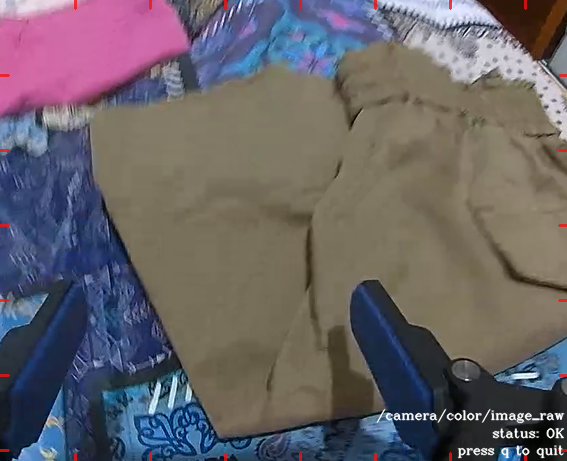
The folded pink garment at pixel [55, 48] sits 34 centimeters from the camera.
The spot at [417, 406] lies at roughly 8 centimeters from the camera.
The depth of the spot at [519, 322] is 16 centimeters.
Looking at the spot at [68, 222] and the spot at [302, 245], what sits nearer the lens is the spot at [302, 245].
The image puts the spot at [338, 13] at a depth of 32 centimeters.
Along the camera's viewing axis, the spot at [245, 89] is 21 centimeters out.
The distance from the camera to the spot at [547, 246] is 18 centimeters.
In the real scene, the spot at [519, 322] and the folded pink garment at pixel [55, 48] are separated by 45 centimeters, point to point.
